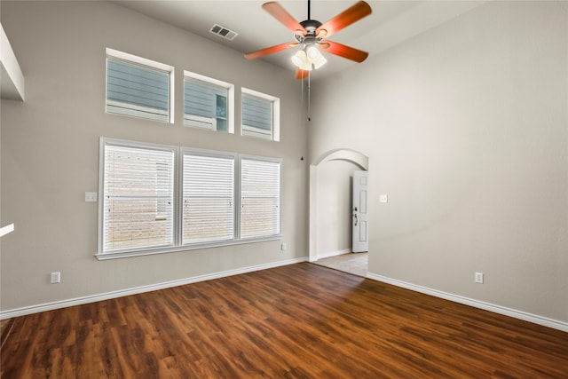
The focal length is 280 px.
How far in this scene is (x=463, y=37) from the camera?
3.67m

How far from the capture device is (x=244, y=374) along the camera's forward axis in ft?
6.95

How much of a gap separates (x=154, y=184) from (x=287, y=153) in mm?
2581

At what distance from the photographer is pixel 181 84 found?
4238 millimetres

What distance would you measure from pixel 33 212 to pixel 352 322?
3.80 meters

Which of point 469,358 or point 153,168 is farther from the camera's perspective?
point 153,168

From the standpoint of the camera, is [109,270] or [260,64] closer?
[109,270]

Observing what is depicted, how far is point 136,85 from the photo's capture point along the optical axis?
4004mm

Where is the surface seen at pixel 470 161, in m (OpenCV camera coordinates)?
(2.42, -0.36, 3.59)

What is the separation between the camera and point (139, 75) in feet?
13.3

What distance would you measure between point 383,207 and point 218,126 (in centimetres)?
311

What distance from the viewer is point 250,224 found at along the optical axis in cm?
504

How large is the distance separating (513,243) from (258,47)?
180 inches

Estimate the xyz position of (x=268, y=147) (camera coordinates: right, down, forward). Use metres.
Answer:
(-0.29, -0.79, 5.25)

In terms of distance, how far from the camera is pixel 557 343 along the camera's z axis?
261 centimetres

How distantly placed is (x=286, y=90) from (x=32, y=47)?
3.79 metres

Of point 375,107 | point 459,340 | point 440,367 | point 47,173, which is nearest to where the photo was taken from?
point 440,367

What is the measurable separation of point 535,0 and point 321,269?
15.5 feet

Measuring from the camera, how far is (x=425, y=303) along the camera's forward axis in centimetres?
362

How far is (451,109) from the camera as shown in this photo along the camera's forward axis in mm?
3781

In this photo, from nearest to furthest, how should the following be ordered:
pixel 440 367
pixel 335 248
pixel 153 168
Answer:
pixel 440 367, pixel 153 168, pixel 335 248

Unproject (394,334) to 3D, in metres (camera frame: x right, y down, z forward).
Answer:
(1.10, 1.44, 2.76)

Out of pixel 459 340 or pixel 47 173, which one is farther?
pixel 47 173
